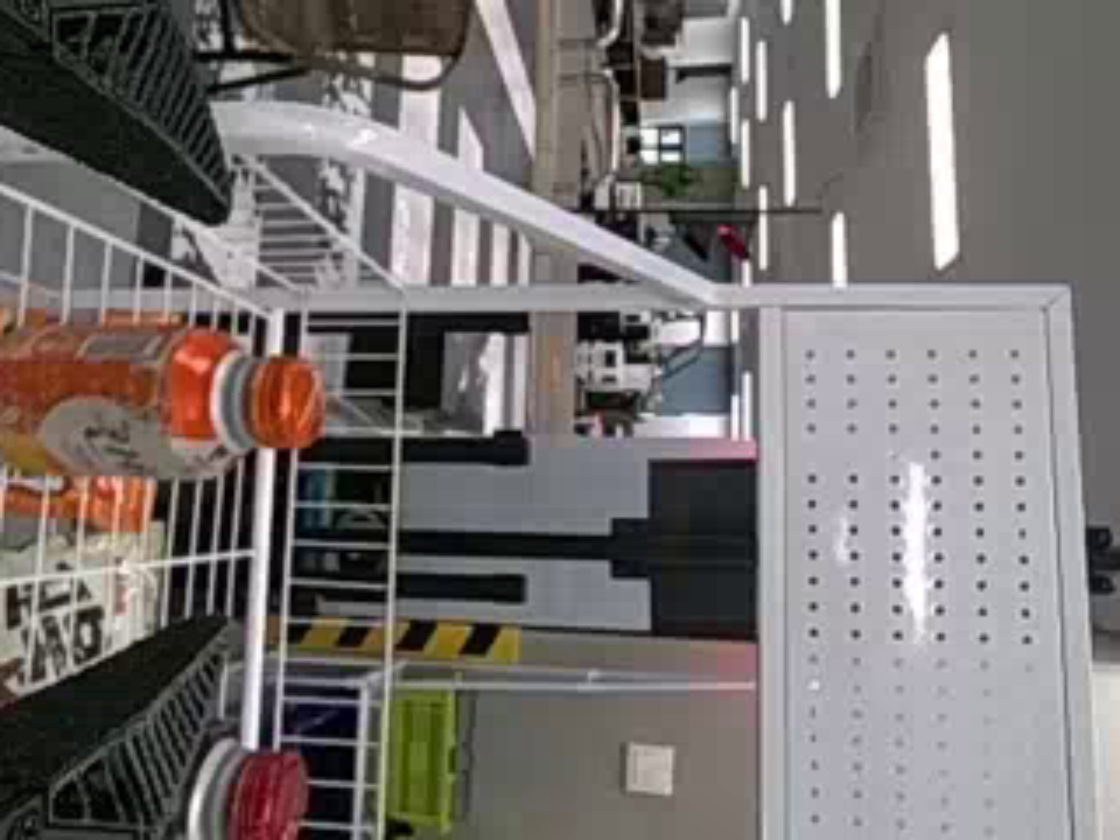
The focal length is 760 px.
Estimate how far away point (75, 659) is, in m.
0.510
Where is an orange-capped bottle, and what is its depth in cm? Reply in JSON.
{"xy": [141, 397], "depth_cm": 28.8}
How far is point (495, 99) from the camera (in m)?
5.432
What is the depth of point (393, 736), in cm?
186.3
